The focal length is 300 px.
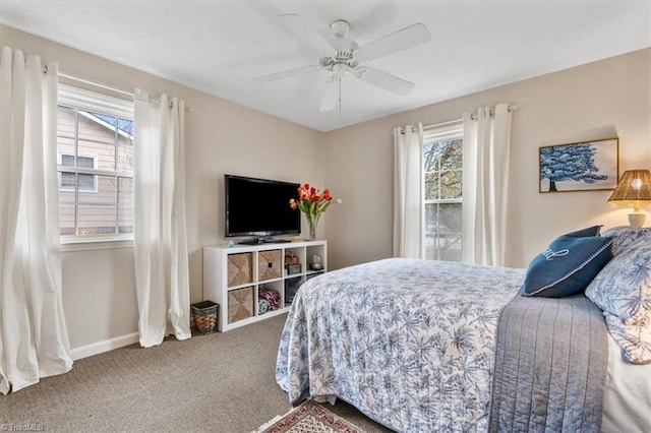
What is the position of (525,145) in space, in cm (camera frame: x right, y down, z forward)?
(192, -68, 291)

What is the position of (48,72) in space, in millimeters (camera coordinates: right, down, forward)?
(-2047, -1063, 2242)

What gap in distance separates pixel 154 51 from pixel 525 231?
3.64 metres

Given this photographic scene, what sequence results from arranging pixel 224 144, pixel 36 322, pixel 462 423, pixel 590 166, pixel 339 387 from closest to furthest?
1. pixel 462 423
2. pixel 339 387
3. pixel 36 322
4. pixel 590 166
5. pixel 224 144

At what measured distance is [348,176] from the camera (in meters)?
4.36

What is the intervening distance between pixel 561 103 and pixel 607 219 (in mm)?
1082

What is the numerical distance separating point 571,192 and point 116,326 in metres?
4.15

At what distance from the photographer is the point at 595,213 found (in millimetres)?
2557

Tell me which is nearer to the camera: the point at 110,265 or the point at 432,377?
the point at 432,377

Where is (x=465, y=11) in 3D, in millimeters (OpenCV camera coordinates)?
(901, -1320, 1955)

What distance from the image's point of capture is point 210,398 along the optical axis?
1.88m

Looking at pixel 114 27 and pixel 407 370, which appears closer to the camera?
pixel 407 370

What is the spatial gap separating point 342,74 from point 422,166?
5.69ft

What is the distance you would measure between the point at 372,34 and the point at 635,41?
198cm

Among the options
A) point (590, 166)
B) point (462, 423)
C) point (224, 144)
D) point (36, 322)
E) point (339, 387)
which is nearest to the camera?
point (462, 423)

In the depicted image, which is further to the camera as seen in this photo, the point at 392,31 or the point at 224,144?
the point at 224,144

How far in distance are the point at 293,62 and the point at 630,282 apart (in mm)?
2572

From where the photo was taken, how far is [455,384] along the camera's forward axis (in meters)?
1.32

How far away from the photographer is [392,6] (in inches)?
75.1

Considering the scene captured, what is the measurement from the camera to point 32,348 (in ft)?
6.86

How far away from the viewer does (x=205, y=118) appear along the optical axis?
3.28 m

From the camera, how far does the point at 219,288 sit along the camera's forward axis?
3055mm

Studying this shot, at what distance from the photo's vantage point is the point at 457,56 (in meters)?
2.50
